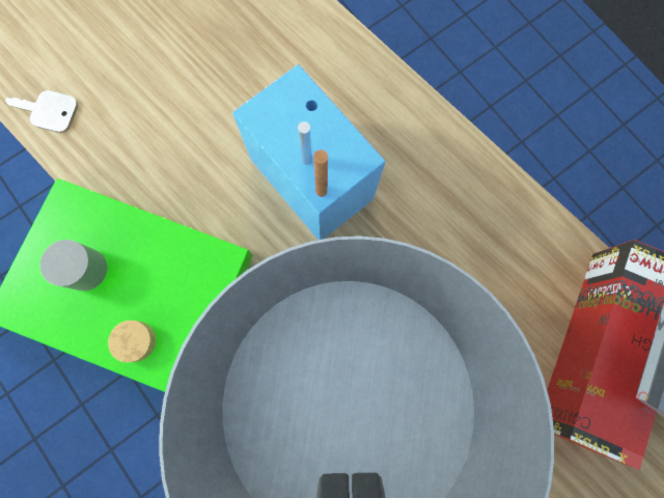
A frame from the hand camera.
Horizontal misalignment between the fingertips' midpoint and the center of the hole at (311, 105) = 16.3 centimeters
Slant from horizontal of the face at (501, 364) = 85 deg
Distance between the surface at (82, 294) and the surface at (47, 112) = 12.6 centimeters
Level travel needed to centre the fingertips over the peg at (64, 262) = 16.7 centimeters
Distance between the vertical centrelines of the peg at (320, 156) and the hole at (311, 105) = 4.6 centimeters
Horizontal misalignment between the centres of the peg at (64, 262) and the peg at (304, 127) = 13.6 centimeters
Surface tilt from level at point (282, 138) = 0 deg
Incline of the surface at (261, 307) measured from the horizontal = 76 deg
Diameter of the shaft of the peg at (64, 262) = 2.5 centimeters
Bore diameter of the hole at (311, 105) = 0.6 centimeters
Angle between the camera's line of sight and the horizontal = 79 deg
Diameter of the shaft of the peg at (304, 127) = 0.5 centimeters
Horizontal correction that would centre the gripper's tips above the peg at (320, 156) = 11.7 centimeters
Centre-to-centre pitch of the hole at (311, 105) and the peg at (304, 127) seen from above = 2.9 centimeters
